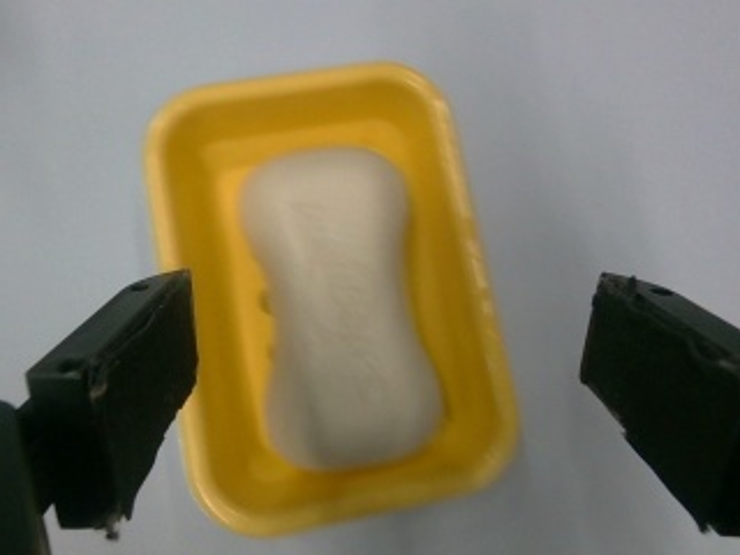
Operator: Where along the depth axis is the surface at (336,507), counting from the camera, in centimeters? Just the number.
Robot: 13.3
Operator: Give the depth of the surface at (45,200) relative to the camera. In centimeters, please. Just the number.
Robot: 16.8
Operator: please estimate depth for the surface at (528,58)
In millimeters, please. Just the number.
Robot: 201
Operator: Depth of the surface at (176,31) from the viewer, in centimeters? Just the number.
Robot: 18.3
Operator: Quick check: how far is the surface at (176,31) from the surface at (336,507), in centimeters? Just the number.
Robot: 17.4
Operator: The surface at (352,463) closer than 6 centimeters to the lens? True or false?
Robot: False
